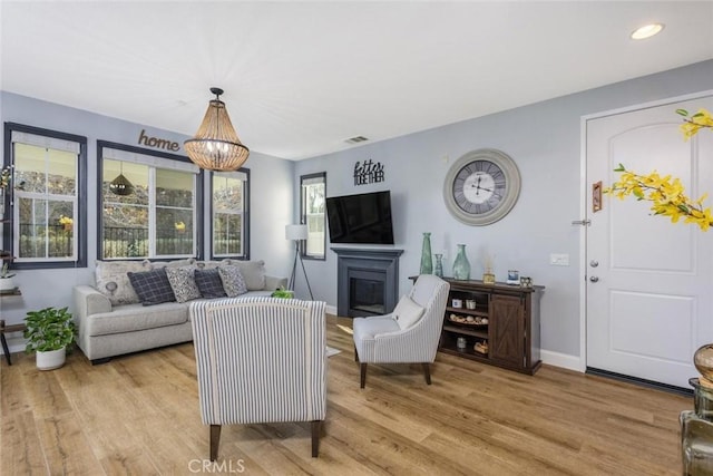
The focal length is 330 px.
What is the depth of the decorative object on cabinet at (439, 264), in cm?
385.9
